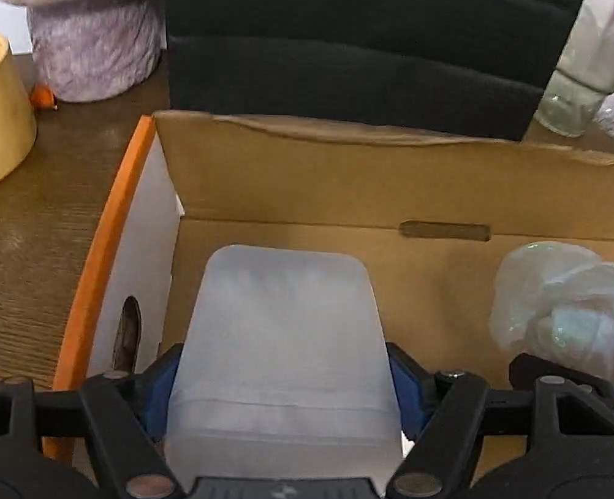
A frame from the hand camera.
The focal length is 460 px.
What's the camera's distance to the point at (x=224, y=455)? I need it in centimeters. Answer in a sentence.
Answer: The point at (x=224, y=455) has a depth from the camera of 10.2 centimeters.
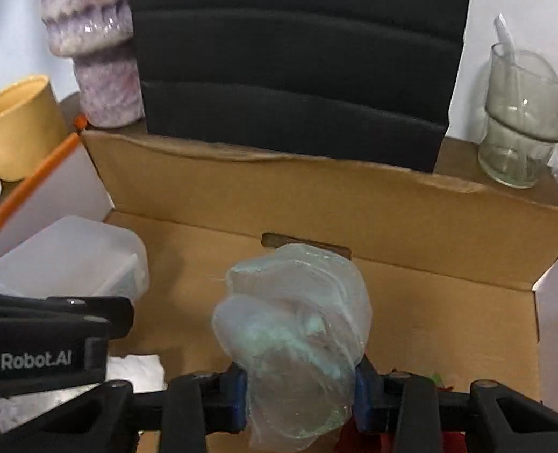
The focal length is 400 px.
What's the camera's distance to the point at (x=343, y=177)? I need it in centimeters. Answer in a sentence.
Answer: The point at (x=343, y=177) has a depth from the camera of 20.9 centimeters.
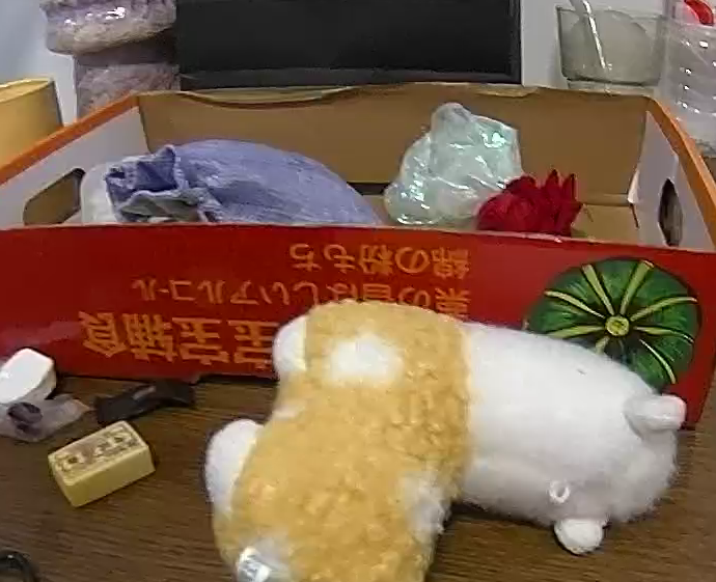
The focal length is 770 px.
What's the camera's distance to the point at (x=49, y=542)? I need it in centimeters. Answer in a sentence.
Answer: The point at (x=49, y=542) has a depth from the camera of 22.4 centimeters.
